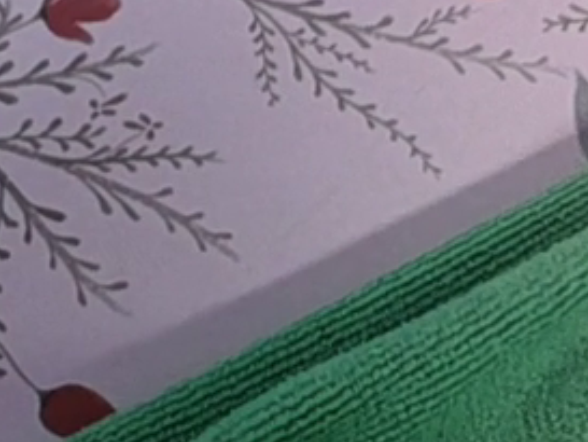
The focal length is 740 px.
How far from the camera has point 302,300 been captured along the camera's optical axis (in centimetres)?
11.7

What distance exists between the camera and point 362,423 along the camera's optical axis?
0.095 metres

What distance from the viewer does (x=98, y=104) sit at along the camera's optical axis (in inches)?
4.89

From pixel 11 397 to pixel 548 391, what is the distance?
0.081 m

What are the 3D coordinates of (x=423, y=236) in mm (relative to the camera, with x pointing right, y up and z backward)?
(22, -3, -122)

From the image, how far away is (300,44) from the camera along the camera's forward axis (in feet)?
0.431

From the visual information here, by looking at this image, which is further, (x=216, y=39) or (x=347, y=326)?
(x=216, y=39)

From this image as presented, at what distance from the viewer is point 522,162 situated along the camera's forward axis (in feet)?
0.420

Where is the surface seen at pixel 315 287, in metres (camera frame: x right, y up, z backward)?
(0.003, -0.011, -0.118)

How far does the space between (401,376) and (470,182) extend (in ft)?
0.141

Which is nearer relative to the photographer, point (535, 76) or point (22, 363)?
point (22, 363)

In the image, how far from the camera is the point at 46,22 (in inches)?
5.06

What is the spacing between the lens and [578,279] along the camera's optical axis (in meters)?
0.105

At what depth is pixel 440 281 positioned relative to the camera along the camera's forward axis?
4.36 inches

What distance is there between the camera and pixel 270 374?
0.103 meters

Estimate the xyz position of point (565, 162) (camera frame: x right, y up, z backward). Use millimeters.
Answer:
(50, 10, -129)

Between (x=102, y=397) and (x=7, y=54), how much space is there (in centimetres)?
6.5

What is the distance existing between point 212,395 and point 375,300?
28mm

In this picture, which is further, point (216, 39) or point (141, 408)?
point (216, 39)

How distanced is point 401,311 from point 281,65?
1.96 inches

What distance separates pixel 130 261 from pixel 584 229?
73 millimetres
